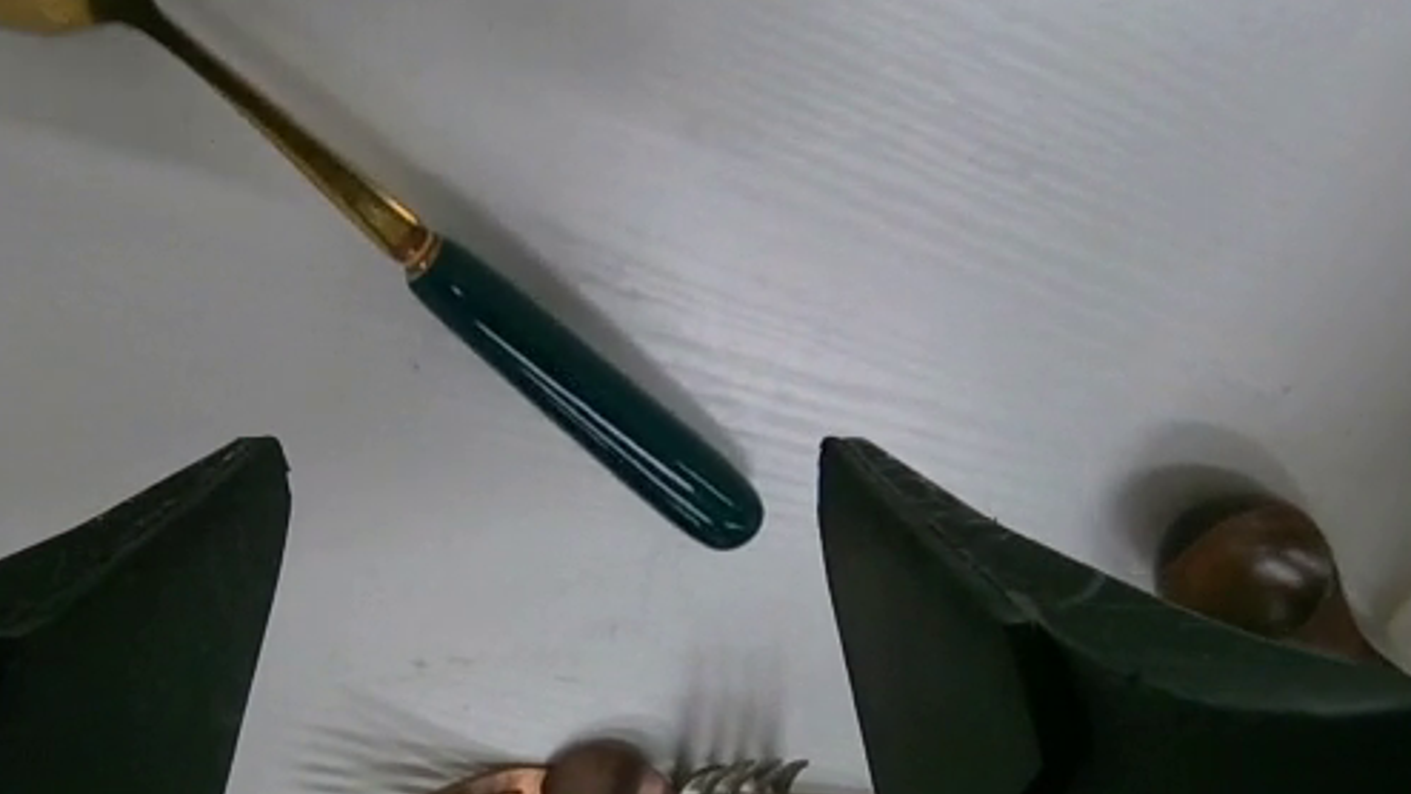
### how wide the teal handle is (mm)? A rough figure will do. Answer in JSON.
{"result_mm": 14}

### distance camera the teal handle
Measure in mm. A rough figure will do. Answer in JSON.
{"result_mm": 189}

